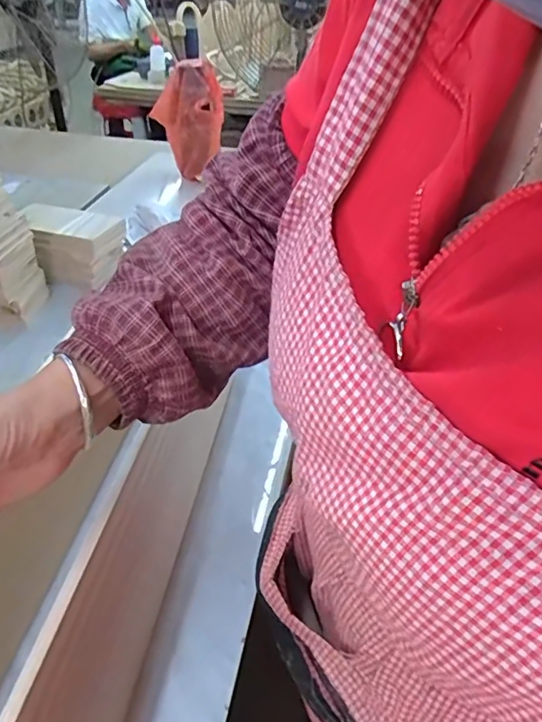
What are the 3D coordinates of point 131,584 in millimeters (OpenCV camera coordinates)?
(-110, 175, 432)

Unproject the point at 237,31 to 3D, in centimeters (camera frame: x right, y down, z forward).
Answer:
(-14.9, -148.3, 248.0)

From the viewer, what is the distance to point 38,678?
285 mm

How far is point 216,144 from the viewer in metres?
1.40

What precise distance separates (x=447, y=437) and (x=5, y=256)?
2.612 feet

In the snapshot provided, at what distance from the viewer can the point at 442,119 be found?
0.20 meters

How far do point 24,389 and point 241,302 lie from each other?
0.450 ft

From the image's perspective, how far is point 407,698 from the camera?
29.7cm

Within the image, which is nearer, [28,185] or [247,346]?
[247,346]

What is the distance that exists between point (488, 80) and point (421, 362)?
0.09 metres

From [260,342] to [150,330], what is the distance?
0.299 feet

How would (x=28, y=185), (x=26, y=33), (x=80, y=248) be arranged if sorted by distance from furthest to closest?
(x=26, y=33) > (x=28, y=185) > (x=80, y=248)

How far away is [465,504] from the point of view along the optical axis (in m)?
0.17

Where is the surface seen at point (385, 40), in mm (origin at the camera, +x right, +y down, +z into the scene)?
(42, -116, 200)

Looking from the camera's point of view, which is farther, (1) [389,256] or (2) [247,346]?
(2) [247,346]

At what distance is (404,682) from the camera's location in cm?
29.6

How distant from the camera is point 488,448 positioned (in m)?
0.16

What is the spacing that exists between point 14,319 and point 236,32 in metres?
2.17

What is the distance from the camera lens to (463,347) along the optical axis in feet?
0.52

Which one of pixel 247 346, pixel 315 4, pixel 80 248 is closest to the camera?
pixel 247 346

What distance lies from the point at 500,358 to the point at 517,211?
0.128ft

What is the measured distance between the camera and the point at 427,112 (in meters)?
0.21

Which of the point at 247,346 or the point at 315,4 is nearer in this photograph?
the point at 247,346
